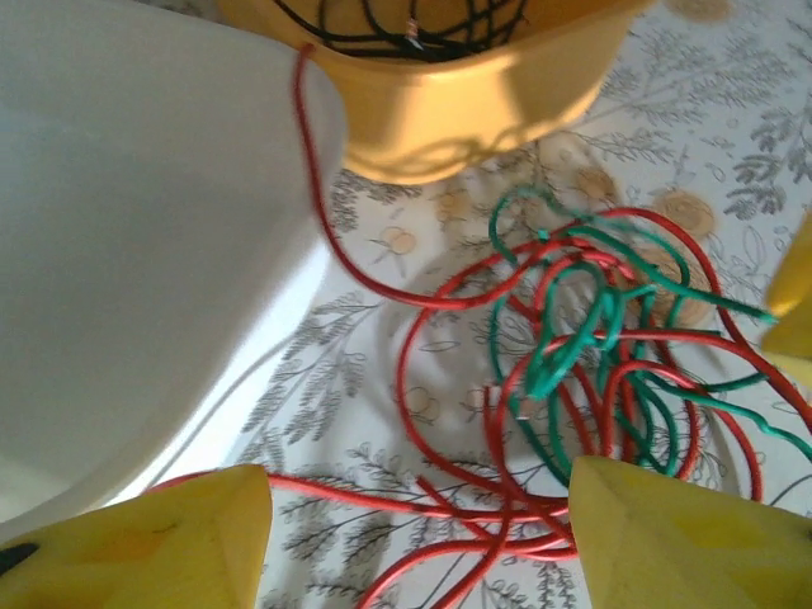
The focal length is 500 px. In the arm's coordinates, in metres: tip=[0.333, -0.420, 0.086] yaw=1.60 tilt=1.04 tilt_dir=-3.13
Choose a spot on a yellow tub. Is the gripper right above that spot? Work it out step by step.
Yellow tub: at (470, 103)
Going straight down, the gripper lands at: (414, 538)
Offset right in the picture: about 0.020 m
Offset up in the picture: about 0.129 m
Picture right, in the arm's axes = (cos(yaw), sin(yaw)) = (cos(1.60), sin(1.60)) = (-0.029, 1.000)
Picture up, in the arm's axes = (-sin(yaw), cos(yaw)) = (-1.000, -0.029)
Move = offset right * picture right + offset up * picture up = 0.020 * (-0.029, 1.000) + 0.129 * (-1.000, -0.029) = (-0.130, 0.016) m
New position = tip + move = (0.333, -0.420) + (-0.130, 0.016) = (0.203, -0.404) m
Distance to move = sqrt((-0.130)^2 + 0.016^2) = 0.131 m
Lined up (within 0.02 m)? 0.131 >= 0.02, so no
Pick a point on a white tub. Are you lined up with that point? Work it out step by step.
White tub: at (128, 253)
Going straight down, the gripper lands at: (414, 538)
Offset right in the picture: about -0.111 m
Offset up in the picture: about 0.100 m
Picture right, in the arm's axes = (cos(yaw), sin(yaw)) = (cos(1.60), sin(1.60)) = (-0.029, 1.000)
Picture up, in the arm's axes = (-sin(yaw), cos(yaw)) = (-1.000, -0.029)
Move = offset right * picture right + offset up * picture up = -0.111 * (-0.029, 1.000) + 0.100 * (-1.000, -0.029) = (-0.097, -0.114) m
New position = tip + move = (0.333, -0.420) + (-0.097, -0.114) = (0.236, -0.534) m
Distance to move = sqrt((-0.097)^2 + (-0.114)^2) = 0.150 m
Lined up (within 0.02 m)? 0.150 >= 0.02, so no
